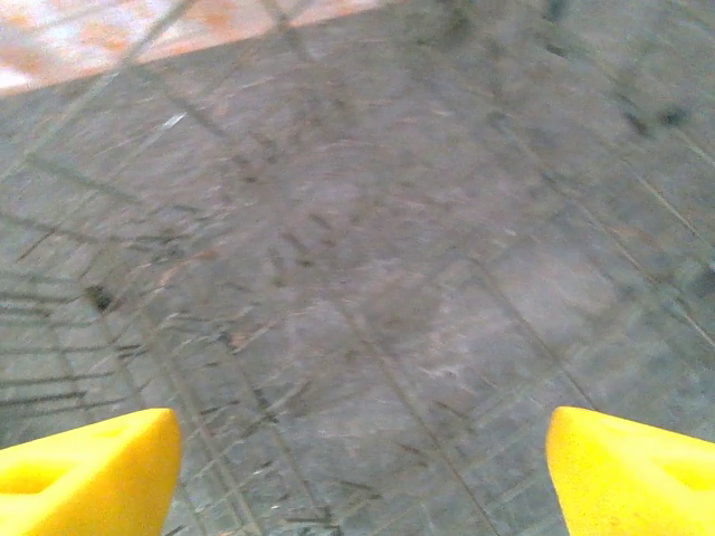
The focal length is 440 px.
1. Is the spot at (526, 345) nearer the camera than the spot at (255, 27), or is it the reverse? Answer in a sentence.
The spot at (526, 345) is closer to the camera.
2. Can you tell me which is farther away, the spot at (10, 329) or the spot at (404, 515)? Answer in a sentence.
The spot at (10, 329) sits farther back.
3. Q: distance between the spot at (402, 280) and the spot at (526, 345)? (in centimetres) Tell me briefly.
Around 11.7 cm, point to point.
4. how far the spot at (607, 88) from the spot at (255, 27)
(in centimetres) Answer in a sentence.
My estimate is 37.1 cm.
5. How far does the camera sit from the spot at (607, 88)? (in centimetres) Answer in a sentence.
That's 37.3 cm.
